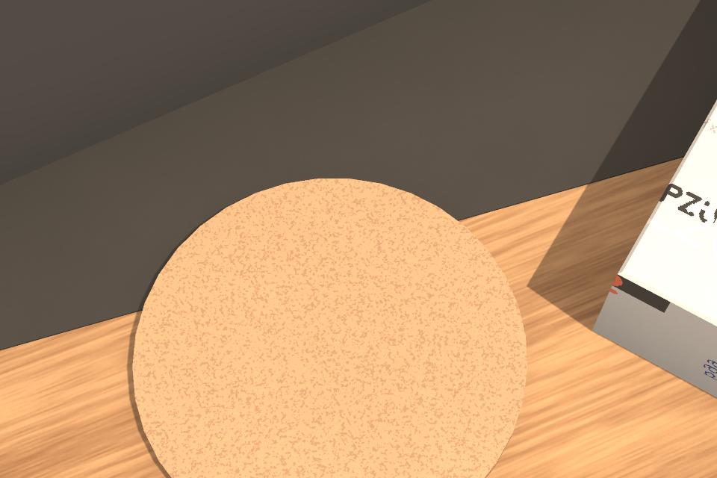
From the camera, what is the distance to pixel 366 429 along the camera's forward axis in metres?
0.296

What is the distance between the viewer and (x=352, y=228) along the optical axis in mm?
321

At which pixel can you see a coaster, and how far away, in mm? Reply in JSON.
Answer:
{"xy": [330, 341], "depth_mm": 306}

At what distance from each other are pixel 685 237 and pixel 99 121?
6.46 inches

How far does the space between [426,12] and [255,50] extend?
2.23 inches

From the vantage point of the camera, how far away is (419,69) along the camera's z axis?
1.142ft

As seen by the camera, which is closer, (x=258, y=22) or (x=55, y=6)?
(x=55, y=6)

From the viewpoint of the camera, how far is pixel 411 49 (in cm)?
35.1

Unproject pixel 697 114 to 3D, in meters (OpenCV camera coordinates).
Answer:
(0.099, -0.036, 0.339)

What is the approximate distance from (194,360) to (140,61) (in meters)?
0.083

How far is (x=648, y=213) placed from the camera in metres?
0.326

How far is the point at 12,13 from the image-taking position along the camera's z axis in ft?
0.912

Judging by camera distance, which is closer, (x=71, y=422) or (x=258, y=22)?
(x=71, y=422)

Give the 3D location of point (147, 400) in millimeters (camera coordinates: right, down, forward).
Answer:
(-55, 42, 300)

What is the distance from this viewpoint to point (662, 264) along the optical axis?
27.7cm

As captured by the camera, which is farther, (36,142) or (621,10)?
(621,10)

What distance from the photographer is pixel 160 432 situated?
0.972 feet

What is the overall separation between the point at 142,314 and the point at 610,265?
12.8 centimetres
